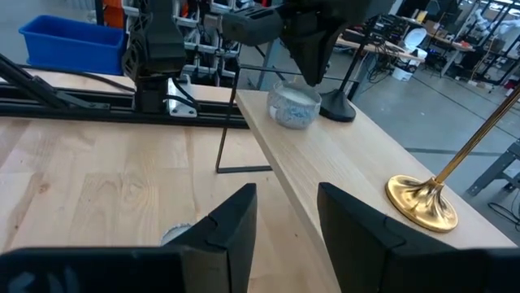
the small speckled bowl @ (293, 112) distance (gripper tips) - 0.186 m
